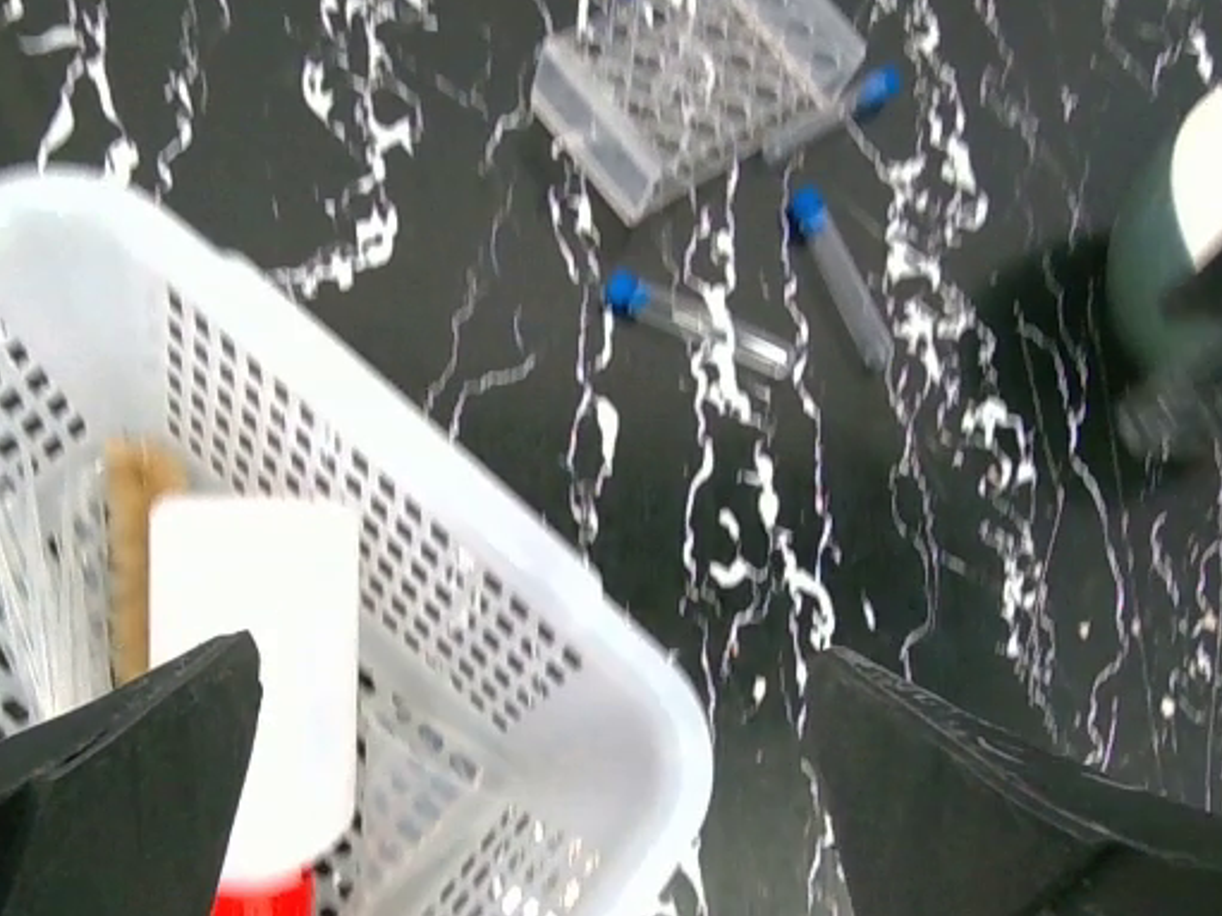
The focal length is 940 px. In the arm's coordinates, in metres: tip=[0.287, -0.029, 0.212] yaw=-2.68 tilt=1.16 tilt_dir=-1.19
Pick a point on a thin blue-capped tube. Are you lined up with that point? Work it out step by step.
Thin blue-capped tube: at (814, 223)
Where the gripper would land if lowered vertically: (439, 749)
Error right in the image ≈ 0.159 m
Error up in the image ≈ 0.237 m
Image right, in the arm's axes = (cos(yaw), sin(yaw)) = (cos(-2.68), sin(-2.68)) = (-0.895, -0.445)
Image up, in the arm's axes = (-sin(yaw), cos(yaw)) = (0.445, -0.895)
Move = error right × image right + error up × image up = 0.159 × (-0.895, -0.445) + 0.237 × (0.445, -0.895) = (-0.037, -0.283) m
Target = tip + move = (0.287, -0.029) + (-0.037, -0.283) = (0.250, -0.312) m
Distance to move = √((-0.037)² + (-0.283)²) = 0.285 m
Lined up (within 0.02 m)? 0.285 ≥ 0.02, so no
